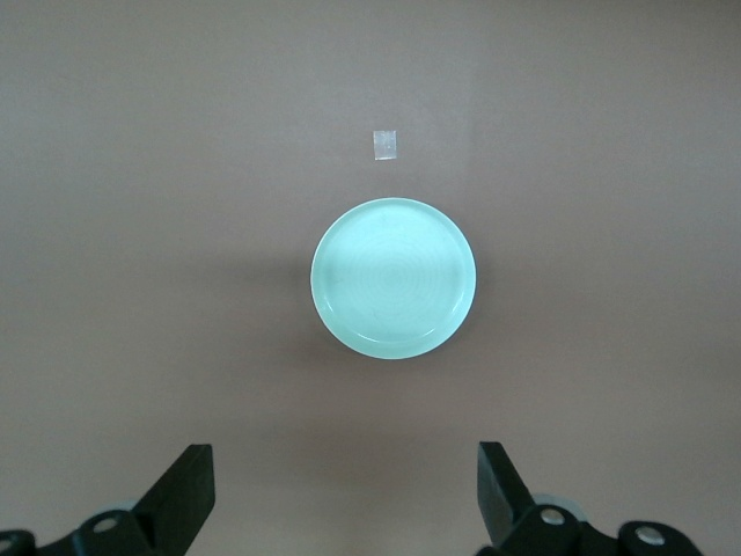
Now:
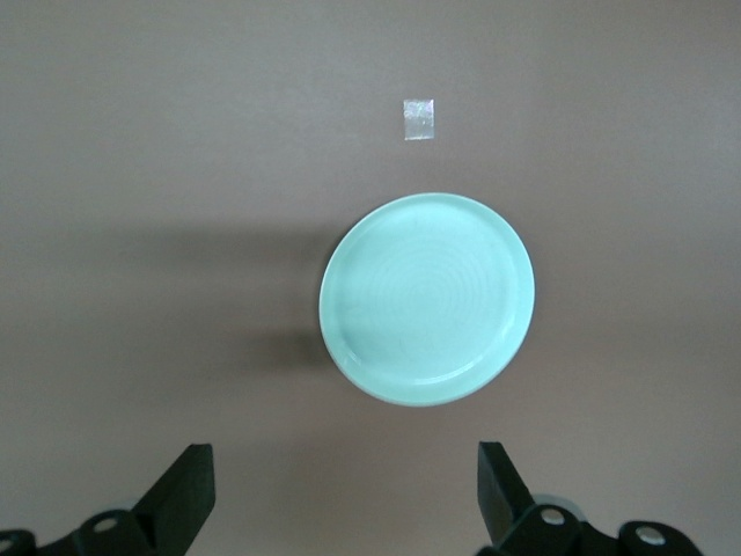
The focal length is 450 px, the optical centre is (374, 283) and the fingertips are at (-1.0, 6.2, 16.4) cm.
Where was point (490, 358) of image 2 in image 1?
[446, 325]
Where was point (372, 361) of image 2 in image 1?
[354, 325]
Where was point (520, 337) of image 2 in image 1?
[467, 308]
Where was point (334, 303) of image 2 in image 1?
[323, 277]
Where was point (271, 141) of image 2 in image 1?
[280, 162]
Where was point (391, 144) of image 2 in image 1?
[365, 163]
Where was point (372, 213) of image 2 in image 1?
[349, 211]
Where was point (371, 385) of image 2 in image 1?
[353, 342]
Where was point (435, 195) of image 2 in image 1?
[397, 199]
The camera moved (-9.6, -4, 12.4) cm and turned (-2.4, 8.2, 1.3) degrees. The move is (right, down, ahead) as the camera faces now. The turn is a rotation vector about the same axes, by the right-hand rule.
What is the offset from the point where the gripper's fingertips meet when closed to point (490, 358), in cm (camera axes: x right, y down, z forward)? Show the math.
Match in image 1: (446, 325)
Lens distortion: small
With the camera's turn undone = (446, 325) rotated by (2.4, -8.2, -1.3) degrees = (382, 305)
Shift in x = 382 - 490 = -108 px
Pixels from centre = 382 - 374 = 8 px
Depth = (focal length · move right - pixels from centre · move ahead) / shift = (450 · (-9.6) - 8 · 12.4) / (-108) = (-4320 - 99.2) / (-108) = -4419.2 / (-108) = 40.9 cm
Right of the camera = (x - centre x) · depth / focal length = (490 - 374) · 40.9 / 450 = 10.5 cm
Down from the camera = (y - centre y) · depth / focal length = (358 - 283) · 40.9 / 450 = 6.8 cm
From the fingertips = (right, down, depth) - fingertips = (10.5, 6.8, 40.9) - (-1.0, 6.2, 16.4) = (11.5, 0.6, 24.5) cm
If I closed now, would that point be between the fingertips? no
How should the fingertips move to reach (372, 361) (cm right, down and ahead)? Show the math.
Match in image 1: (354, 325)
Lens distortion: small
With the camera's turn undone = (354, 325) rotated by (2.4, -8.2, -1.3) degrees = (290, 308)
Shift in x = 290 - 372 = -82 px
Pixels from centre = 290 - 374 = -84 px
Depth = (focal length · move right - pixels from centre · move ahead) / shift = (450 · (-9.6) - (-84) · 12.4) / (-82) = (-4320 - (-1041.6)) / (-82) = -3278.4 / (-82) = 40.0 cm
Right of the camera = (x - centre x) · depth / focal length = (372 - 374) · 40.0 / 450 = -0.2 cm
Down from the camera = (y - centre y) · depth / focal length = (361 - 283) · 40.0 / 450 = 6.9 cm
From the fingertips = (right, down, depth) - fingertips = (-0.2, 6.9, 40.0) - (-1.0, 6.2, 16.4) = (0.8, 0.7, 23.6) cm
If I closed now, would that point be between the fingertips? no
